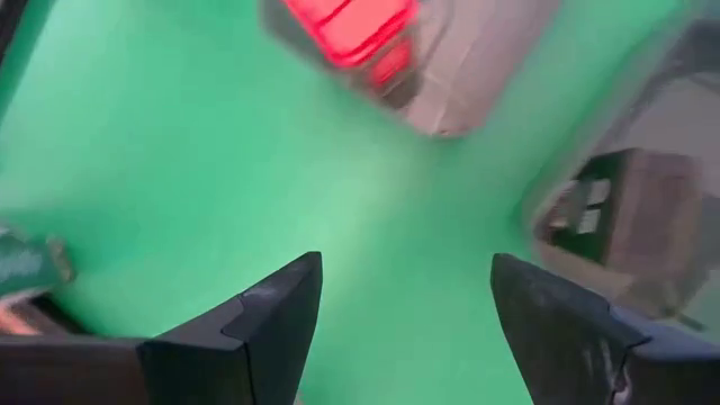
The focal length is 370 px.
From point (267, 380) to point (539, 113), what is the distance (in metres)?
0.27

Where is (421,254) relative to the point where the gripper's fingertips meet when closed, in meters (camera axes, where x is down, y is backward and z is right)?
(0.018, -0.170, 0.034)

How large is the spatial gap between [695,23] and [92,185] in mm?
479

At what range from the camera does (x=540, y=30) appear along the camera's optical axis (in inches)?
9.68

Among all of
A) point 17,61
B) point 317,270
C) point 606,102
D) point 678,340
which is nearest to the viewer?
point 678,340

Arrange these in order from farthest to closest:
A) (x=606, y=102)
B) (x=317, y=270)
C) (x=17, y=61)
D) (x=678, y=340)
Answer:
(x=17, y=61)
(x=606, y=102)
(x=317, y=270)
(x=678, y=340)

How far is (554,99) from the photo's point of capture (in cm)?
26.4

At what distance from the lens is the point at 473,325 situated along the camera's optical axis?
28.1 cm

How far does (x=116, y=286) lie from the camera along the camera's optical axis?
335 mm

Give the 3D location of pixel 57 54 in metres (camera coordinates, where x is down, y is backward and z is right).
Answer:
(-0.136, -0.321, -0.272)

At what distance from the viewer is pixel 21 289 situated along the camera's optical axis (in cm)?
29.0

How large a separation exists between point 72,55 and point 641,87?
454mm

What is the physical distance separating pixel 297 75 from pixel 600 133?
22.7 centimetres

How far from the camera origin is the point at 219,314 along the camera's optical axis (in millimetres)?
68

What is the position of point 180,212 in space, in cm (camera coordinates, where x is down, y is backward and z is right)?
(0.4, -31.6, -15.9)

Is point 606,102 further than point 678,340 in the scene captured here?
Yes

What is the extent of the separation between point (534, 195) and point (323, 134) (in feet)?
0.54

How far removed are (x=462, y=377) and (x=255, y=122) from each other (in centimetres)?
26.3

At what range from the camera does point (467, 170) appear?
10.59 inches

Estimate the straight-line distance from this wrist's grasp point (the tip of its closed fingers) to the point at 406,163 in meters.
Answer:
0.17

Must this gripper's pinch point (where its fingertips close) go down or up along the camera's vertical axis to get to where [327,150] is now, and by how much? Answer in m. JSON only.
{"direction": "up", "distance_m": 0.063}

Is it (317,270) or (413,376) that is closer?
(317,270)

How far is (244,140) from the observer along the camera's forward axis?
301mm

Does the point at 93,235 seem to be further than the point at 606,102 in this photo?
Yes

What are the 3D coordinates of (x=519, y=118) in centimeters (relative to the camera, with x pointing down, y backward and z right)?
(-6.4, -26.5, 11.4)

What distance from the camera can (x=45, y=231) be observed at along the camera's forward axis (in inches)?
13.44

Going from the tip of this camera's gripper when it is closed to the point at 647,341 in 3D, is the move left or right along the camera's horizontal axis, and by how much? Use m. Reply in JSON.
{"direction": "right", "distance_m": 0.035}
